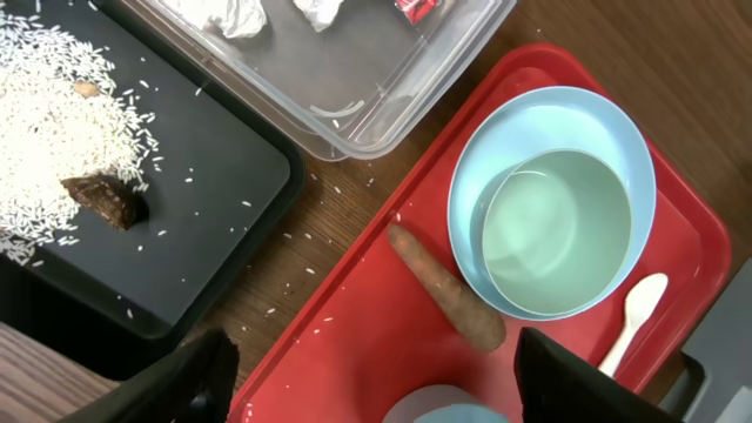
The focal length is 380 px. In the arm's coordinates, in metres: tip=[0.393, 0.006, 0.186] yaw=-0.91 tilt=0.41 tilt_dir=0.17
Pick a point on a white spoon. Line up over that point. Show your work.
White spoon: pixel (636, 317)
Where the gripper would land: (323, 231)
Offset right in the picture: about 0.278 m
Offset up in the picture: about -0.083 m
Picture right, in the arm's axes = (cos(yaw), sin(yaw)) = (cos(-0.91), sin(-0.91)) = (0.614, -0.790)
Picture up, in the arm's axes = (-sin(yaw), cos(yaw)) = (0.790, 0.614)
Move = offset right * picture right + offset up * picture up = 0.278 * (0.614, -0.790) + (-0.083) * (0.790, 0.614) = (0.105, -0.271) m
Target = tip + move = (0.393, 0.006) + (0.105, -0.271) = (0.498, -0.265) m
Distance to move = sqrt(0.105^2 + (-0.271)^2) = 0.291 m
Lined up before moving (within 0.02 m)? 0.291 >= 0.02, so no
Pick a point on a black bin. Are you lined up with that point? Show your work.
Black bin: pixel (223, 201)
Where the gripper would land: (323, 231)
Offset right in the picture: about -0.071 m
Offset up in the picture: about 0.023 m
Picture right, in the arm's axes = (cos(yaw), sin(yaw)) = (cos(-0.91), sin(-0.91)) = (0.614, -0.790)
Picture up, in the arm's axes = (-sin(yaw), cos(yaw)) = (0.790, 0.614)
Move = offset right * picture right + offset up * picture up = -0.071 * (0.614, -0.790) + 0.023 * (0.790, 0.614) = (-0.025, 0.070) m
Target = tip + move = (0.393, 0.006) + (-0.025, 0.070) = (0.368, 0.076) m
Distance to move = sqrt((-0.025)^2 + 0.070^2) = 0.074 m
Lined up (within 0.02 m)? 0.074 >= 0.02, so no
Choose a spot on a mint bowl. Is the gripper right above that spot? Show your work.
Mint bowl: pixel (554, 229)
Where the gripper would land: (323, 231)
Offset right in the picture: about 0.192 m
Offset up in the picture: about -0.001 m
Picture right, in the arm's axes = (cos(yaw), sin(yaw)) = (cos(-0.91), sin(-0.91)) = (0.614, -0.790)
Picture up, in the arm's axes = (-sin(yaw), cos(yaw)) = (0.790, 0.614)
Move = offset right * picture right + offset up * picture up = 0.192 * (0.614, -0.790) + (-0.001) * (0.790, 0.614) = (0.117, -0.152) m
Target = tip + move = (0.393, 0.006) + (0.117, -0.152) = (0.510, -0.146) m
Distance to move = sqrt(0.117^2 + (-0.152)^2) = 0.192 m
Lined up (within 0.02 m)? 0.192 >= 0.02, so no
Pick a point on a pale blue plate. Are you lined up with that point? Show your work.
Pale blue plate: pixel (471, 193)
Where the gripper would land: (323, 231)
Offset right in the picture: about 0.115 m
Offset up in the picture: about 0.029 m
Picture right, in the arm's axes = (cos(yaw), sin(yaw)) = (cos(-0.91), sin(-0.91)) = (0.614, -0.790)
Picture up, in the arm's axes = (-sin(yaw), cos(yaw)) = (0.790, 0.614)
Move = offset right * picture right + offset up * picture up = 0.115 * (0.614, -0.790) + 0.029 * (0.790, 0.614) = (0.094, -0.073) m
Target = tip + move = (0.393, 0.006) + (0.094, -0.073) = (0.487, -0.067) m
Distance to move = sqrt(0.094^2 + (-0.073)^2) = 0.119 m
Lined up (within 0.02 m)? 0.119 >= 0.02, so no
